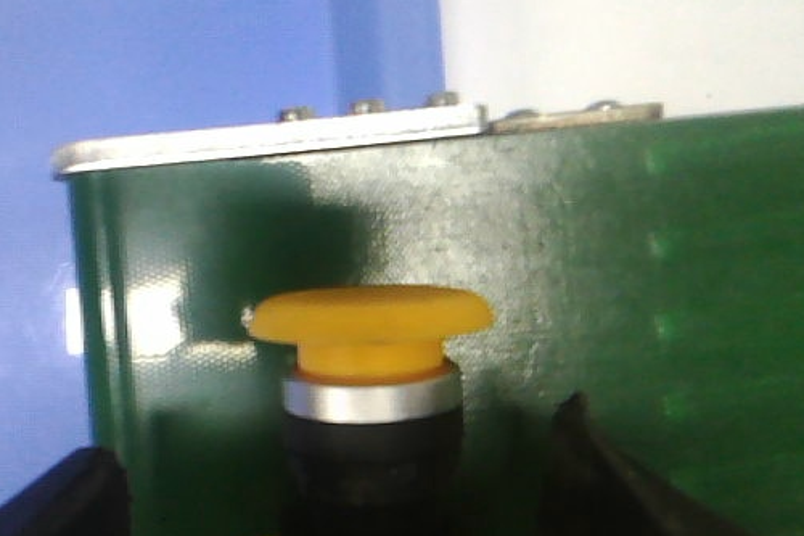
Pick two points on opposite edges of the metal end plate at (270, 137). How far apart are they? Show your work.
Actual span ≈ 7.3 cm
Edge pixels: (52, 161), (486, 116)
Span in pixels = √((486 - 52)² + (161 - 116)²) = 436 px
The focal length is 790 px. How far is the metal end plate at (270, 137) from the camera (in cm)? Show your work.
Distance = focal length · actual span / span in pixels = 790 · 7.3 / 436 = 13.2 cm
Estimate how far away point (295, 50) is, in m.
0.21
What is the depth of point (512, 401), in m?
0.13
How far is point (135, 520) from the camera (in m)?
0.13
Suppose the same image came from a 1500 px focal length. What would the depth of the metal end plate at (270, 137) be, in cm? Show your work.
Distance = focal length · actual span / span in pixels = 1500 · 7.3 / 436 = 25.1 cm
